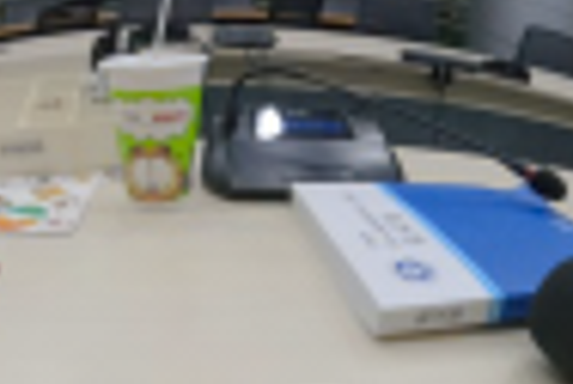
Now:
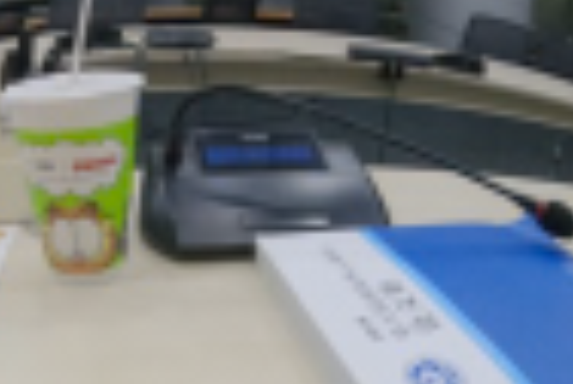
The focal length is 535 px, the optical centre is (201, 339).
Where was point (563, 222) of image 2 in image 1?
[552, 187]
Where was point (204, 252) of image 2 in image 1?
[251, 193]
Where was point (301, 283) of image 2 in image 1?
[323, 212]
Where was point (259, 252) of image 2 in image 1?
[293, 194]
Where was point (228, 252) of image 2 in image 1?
[270, 194]
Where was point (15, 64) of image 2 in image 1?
[104, 46]
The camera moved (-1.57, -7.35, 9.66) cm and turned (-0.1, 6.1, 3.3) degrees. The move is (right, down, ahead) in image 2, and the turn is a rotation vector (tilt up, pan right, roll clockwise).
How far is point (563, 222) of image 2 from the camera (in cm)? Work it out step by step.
Same point in image 1: (552, 187)
Lens distortion: too large to triangulate
Estimated depth: about 36.6 cm
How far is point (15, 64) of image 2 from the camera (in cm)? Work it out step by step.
Same point in image 1: (104, 46)
Lens distortion: too large to triangulate
Estimated depth: about 40.2 cm
